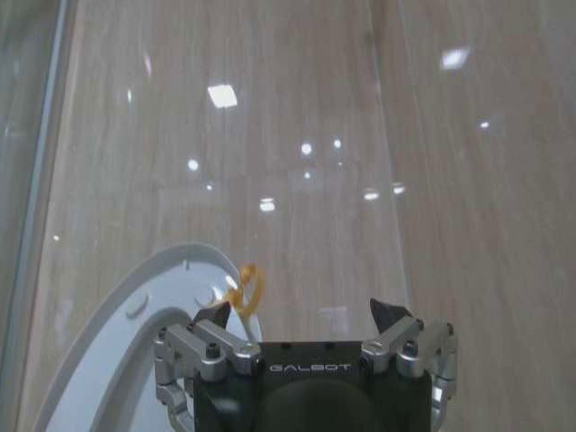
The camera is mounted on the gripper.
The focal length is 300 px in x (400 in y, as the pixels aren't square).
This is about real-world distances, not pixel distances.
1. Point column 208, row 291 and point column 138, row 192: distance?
53.5 cm
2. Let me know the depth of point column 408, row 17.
62.4 cm
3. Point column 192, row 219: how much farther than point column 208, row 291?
35.6 cm
